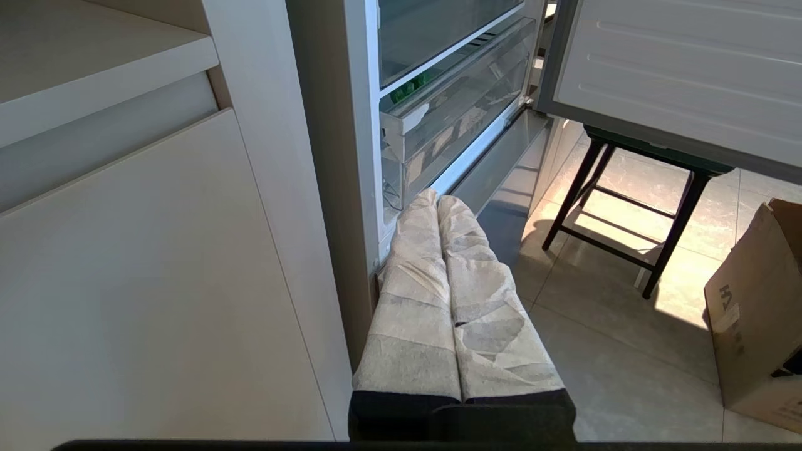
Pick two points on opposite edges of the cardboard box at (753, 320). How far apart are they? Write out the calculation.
Physical span ≈ 57.8 cm
Edges: (753, 218), (753, 417)
Span in the image = 417 − 218 = 199 px
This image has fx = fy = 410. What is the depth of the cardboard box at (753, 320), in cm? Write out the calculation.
Depth = focal length × physical span ÷ span in the image = 410 × 57.8 ÷ 199 = 119.1 cm
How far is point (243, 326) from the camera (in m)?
0.382
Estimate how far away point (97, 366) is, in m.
0.274
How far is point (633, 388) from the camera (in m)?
1.209
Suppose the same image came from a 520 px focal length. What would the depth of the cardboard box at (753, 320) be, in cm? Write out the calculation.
Depth = focal length × physical span ÷ span in the image = 520 × 57.8 ÷ 199 = 151.0 cm
